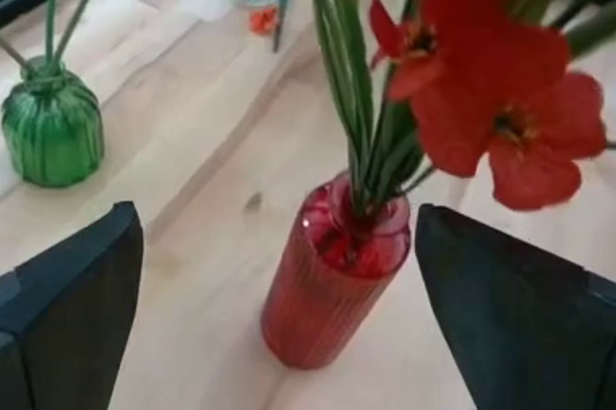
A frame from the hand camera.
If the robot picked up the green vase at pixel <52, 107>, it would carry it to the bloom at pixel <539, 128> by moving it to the right in the frame.
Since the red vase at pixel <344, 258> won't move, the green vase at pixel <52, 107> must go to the right in the image to meet it.
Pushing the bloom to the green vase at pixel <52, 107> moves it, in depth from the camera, farther
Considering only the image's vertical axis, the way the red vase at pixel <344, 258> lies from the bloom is down.
